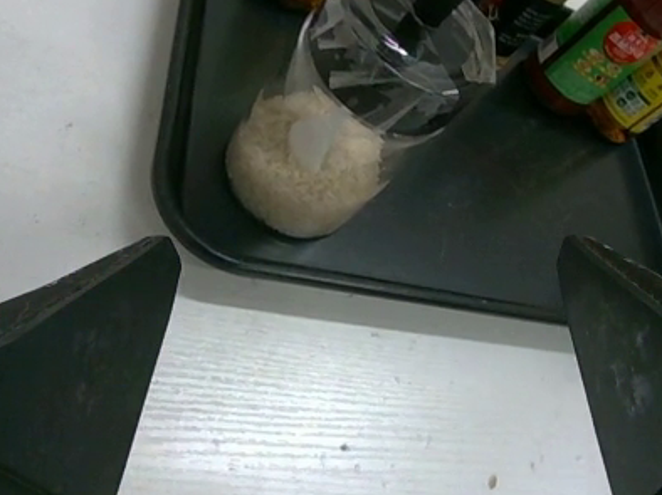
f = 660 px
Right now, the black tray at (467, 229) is 0.193 m from the gripper tips.
